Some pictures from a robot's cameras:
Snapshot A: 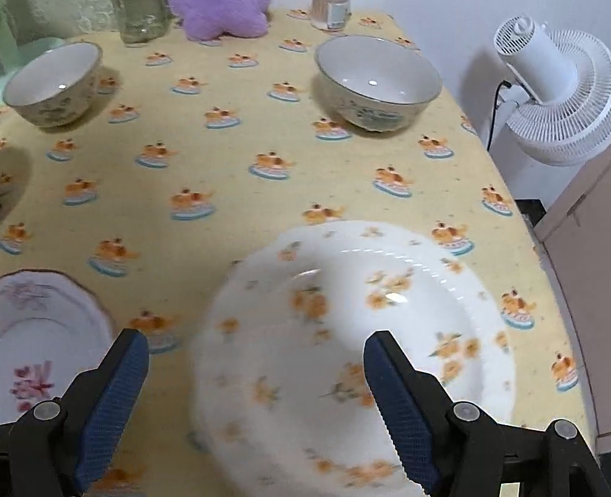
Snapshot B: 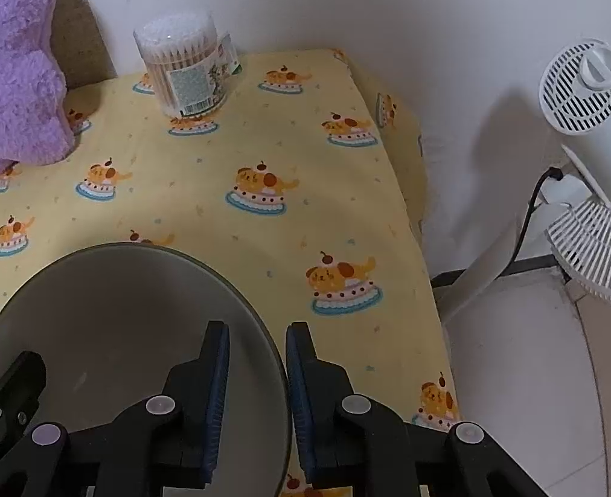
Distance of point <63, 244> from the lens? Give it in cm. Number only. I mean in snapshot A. 27.7
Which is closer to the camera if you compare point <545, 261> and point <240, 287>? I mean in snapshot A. point <240, 287>
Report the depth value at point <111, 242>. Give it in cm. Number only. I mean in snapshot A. 28.3
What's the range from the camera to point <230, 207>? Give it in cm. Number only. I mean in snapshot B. 22.0
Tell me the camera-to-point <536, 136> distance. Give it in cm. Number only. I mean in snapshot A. 56.2
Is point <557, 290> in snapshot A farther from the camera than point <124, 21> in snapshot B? Yes.
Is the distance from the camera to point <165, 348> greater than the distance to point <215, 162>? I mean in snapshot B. No.
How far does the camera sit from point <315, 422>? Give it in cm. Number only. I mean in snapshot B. 7.8
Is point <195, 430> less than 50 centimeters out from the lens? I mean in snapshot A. Yes.
